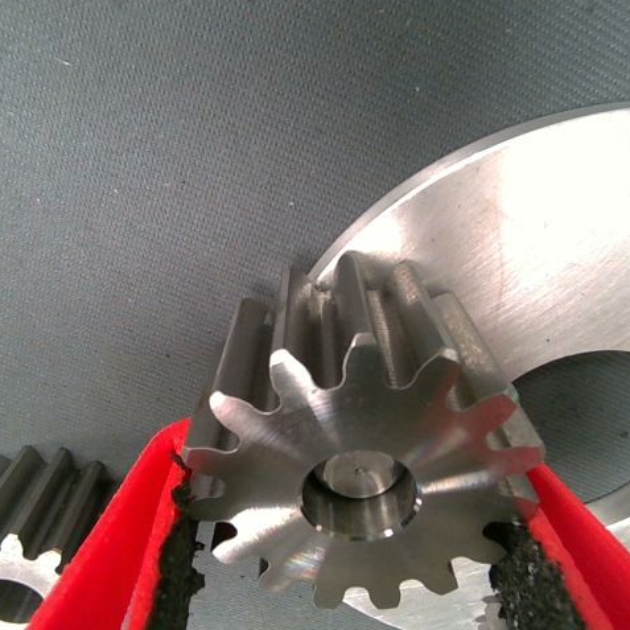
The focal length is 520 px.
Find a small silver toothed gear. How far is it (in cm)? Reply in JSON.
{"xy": [363, 437], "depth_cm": 6.7}
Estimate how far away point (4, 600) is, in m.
0.12
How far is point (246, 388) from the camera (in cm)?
6.7
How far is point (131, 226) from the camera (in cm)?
9.5
